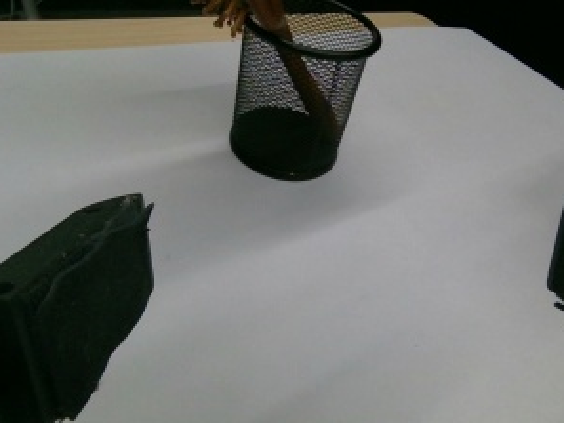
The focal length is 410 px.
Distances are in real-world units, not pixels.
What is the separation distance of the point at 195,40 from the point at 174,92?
13.3 cm

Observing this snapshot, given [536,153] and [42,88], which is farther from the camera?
[536,153]

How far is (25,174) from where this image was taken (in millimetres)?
255

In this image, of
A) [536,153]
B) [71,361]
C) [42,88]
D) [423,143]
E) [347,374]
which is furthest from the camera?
[536,153]

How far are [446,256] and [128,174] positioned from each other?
0.215 m

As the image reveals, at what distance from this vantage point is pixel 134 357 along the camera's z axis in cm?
19.3

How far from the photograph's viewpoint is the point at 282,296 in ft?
0.746

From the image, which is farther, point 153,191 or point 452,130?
point 452,130

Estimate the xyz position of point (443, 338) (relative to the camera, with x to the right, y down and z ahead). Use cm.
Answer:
(9.1, 7.2, 22.6)

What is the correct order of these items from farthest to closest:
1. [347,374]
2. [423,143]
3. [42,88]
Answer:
1. [423,143]
2. [42,88]
3. [347,374]

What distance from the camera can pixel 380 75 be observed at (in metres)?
0.435

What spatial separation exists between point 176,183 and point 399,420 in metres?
0.188

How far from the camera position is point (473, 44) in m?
0.564

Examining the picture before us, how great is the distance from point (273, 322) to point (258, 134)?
0.125m

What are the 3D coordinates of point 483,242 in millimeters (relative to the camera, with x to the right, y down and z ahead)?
(146, 23, 286)

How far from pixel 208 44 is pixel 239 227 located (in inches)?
9.34

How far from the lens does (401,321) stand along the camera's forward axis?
9.02 inches

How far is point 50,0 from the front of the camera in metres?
1.696

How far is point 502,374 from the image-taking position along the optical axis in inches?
8.51

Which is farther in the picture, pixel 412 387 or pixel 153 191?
pixel 153 191

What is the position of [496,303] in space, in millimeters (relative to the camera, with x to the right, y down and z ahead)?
(136, 59, 250)

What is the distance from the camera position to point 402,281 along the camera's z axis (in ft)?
0.818

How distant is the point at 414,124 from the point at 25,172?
0.307m
